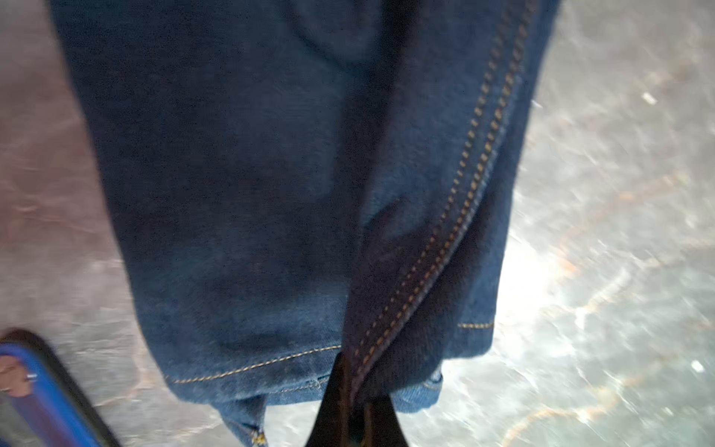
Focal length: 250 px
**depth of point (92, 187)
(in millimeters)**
Somewhere near 145 millimeters.

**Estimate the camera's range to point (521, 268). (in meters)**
Approximately 0.141 meters.

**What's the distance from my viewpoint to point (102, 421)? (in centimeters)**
That's 17.5 centimeters.

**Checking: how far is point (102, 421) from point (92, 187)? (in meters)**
~0.154 meters

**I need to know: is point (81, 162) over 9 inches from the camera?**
No

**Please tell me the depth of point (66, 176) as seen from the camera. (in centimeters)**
Somewhere near 14.4 centimeters.

